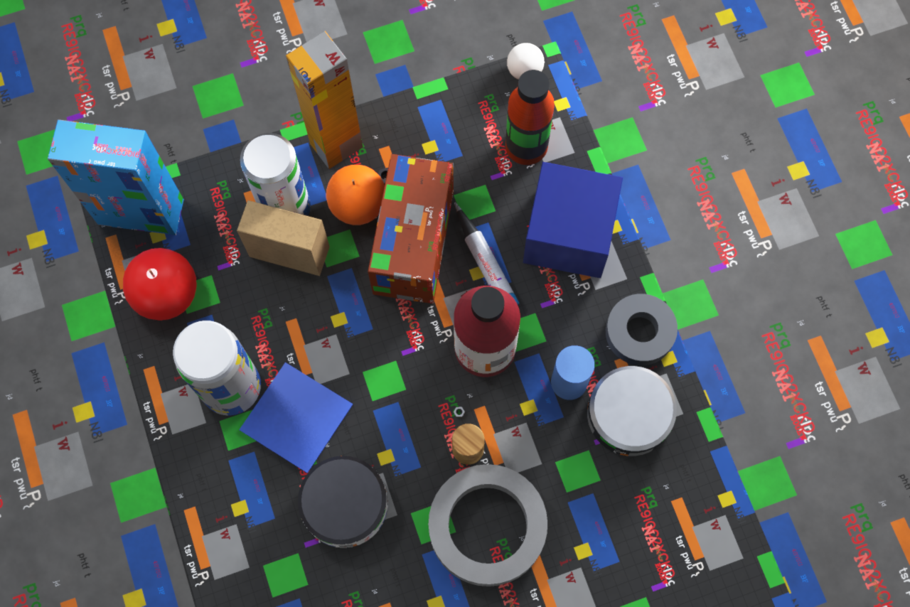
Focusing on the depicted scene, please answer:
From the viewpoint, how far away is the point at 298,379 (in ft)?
4.186

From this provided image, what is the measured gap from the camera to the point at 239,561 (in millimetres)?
1224

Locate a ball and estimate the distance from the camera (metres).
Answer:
[525, 60], 1.341 metres

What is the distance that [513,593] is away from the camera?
3.981ft

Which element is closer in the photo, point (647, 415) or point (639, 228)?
point (647, 415)

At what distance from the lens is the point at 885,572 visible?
2.016 meters

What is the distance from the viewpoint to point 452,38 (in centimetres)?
230.8

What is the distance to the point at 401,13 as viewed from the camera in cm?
232.3

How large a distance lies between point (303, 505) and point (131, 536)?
93.6 cm

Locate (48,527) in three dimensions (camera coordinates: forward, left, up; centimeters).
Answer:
(204.6, 65.9, -36.4)

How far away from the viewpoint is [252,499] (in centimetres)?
124.2

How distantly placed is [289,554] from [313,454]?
100mm

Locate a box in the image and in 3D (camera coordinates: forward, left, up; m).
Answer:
(284, 237), at (1.240, 0.168, 0.065)

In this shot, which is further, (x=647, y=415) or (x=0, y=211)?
(x=0, y=211)

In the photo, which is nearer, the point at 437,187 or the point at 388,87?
the point at 437,187

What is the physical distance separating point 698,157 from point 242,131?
0.813 metres

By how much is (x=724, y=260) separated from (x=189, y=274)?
3.841ft

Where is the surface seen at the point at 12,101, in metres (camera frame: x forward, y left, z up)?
(2.275, 0.798, 0.365)

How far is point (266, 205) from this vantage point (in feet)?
4.127
